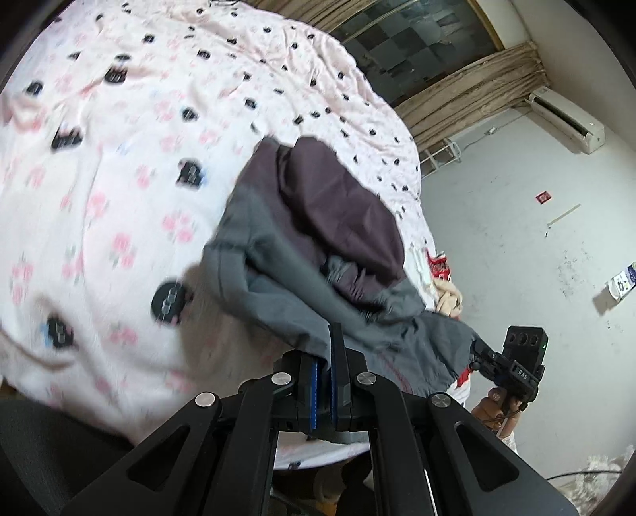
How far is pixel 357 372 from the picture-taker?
0.287 ft

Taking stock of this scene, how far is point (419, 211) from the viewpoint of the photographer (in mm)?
980

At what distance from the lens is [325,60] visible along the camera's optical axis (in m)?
0.660

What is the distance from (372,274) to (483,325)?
141.5 cm

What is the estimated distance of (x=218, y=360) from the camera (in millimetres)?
156

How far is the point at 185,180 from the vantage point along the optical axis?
0.178 metres

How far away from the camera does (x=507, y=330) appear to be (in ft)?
3.679

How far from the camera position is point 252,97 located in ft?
1.230

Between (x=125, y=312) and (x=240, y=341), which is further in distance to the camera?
(x=240, y=341)

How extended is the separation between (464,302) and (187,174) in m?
1.676

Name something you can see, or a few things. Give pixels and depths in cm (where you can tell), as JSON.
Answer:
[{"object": "pink bedsheet", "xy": [99, 238]}, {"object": "grey garment", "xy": [278, 278], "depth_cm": 18.8}]

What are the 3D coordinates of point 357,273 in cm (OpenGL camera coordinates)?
(4.2, -0.5, -26.8)

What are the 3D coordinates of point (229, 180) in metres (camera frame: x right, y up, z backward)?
(-0.089, 0.087, -0.219)

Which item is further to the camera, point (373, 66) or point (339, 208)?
point (373, 66)

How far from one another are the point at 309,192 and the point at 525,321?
1520mm

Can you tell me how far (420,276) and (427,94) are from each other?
199.1 centimetres

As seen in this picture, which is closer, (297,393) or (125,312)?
(297,393)

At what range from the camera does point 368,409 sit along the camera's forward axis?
6.9 centimetres
